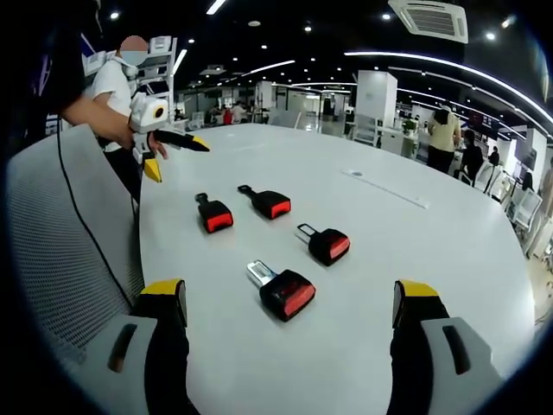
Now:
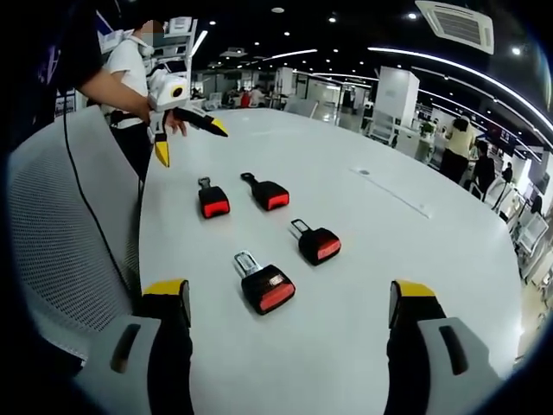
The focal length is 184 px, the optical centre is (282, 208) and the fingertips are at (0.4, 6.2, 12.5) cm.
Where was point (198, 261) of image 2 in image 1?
[208, 275]
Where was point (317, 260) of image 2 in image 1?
[330, 260]
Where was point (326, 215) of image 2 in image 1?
[326, 217]
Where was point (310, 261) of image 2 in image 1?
[323, 262]
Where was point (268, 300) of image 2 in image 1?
[291, 304]
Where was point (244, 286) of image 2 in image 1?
[262, 295]
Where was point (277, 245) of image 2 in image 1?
[287, 251]
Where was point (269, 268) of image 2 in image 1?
[286, 273]
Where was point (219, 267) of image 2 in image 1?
[232, 279]
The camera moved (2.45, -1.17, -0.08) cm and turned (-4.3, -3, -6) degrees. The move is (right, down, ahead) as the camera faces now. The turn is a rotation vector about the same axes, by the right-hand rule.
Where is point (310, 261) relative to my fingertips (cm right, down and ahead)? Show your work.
Same point in image 1: (323, 262)
Lens distortion: small
With the camera's turn undone = (323, 262) rotated by (4.3, 3, 6) degrees = (327, 252)
Parallax in x = 327 - 310 = 17 px
Pixels from centre = 327 - 282 = 45 px
Depth = (focal length * move right - pixels from centre * move ahead) / parallax = (184 * 2.45 - 45 * (-0.08)) / 17 = (450.8 - (-3.6)) / 17 = 454.4 / 17 = 26.7 cm
Right of the camera ~ 4.3 cm
Down from the camera ~ 8.0 cm
Offset = (right, down, depth) - fingertips = (4.3, 8.0, 26.7) - (0.4, 6.2, 12.5) = (3.9, 1.8, 14.2) cm
Between the fingers? no
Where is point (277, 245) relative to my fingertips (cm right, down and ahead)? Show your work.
Same point in image 1: (287, 251)
Lens distortion: small
With the camera's turn undone = (287, 251) rotated by (4.3, 3, 6) degrees = (293, 238)
Parallax in x = 293 - 277 = 16 px
Pixels from centre = 293 - 282 = 11 px
Depth = (focal length * move right - pixels from centre * move ahead) / parallax = (184 * 2.45 - 11 * (-0.08)) / 16 = (450.8 - (-0.88)) / 16 = 451.68 / 16 = 28.2 cm
Right of the camera ~ -0.7 cm
Down from the camera ~ 5.9 cm
Offset = (right, down, depth) - fingertips = (-0.7, 5.9, 28.2) - (0.4, 6.2, 12.5) = (-1.1, -0.3, 15.7) cm
Between the fingers? no
